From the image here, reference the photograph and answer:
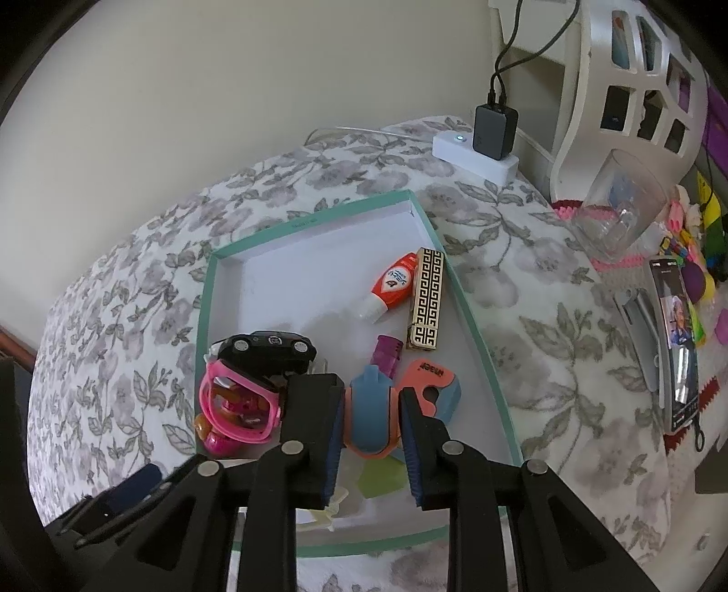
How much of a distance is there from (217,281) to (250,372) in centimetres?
15.4

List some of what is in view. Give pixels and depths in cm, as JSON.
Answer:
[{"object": "black toy car", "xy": [269, 349], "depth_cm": 18.7}, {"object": "blue-and-orange toy", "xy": [371, 410], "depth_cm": 11.2}, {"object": "teal-rimmed box", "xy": [207, 292], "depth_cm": 25.8}, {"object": "red-and-white tube", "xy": [391, 287], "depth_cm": 22.5}, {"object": "gold patterned bar", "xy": [426, 301], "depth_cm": 20.9}]

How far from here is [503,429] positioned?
0.176 meters

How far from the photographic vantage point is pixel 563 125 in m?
0.247

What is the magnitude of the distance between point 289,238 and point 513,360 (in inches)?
9.90

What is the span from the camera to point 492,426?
179 millimetres

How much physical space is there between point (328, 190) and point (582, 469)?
40.9 cm

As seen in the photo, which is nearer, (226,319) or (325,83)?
(226,319)

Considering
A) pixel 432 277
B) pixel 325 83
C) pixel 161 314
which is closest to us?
pixel 432 277

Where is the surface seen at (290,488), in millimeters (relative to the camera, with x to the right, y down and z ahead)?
(-21, 44, 62)

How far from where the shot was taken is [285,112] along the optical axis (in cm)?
37.5

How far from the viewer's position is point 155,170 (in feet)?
1.224

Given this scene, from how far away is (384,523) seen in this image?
0.162 m

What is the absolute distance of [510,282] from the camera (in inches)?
9.20

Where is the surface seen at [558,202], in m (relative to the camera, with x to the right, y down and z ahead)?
(0.244, -0.152, 0.276)

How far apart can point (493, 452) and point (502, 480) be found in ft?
0.422

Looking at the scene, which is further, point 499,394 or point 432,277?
point 432,277

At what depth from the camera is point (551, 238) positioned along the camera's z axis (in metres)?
0.249
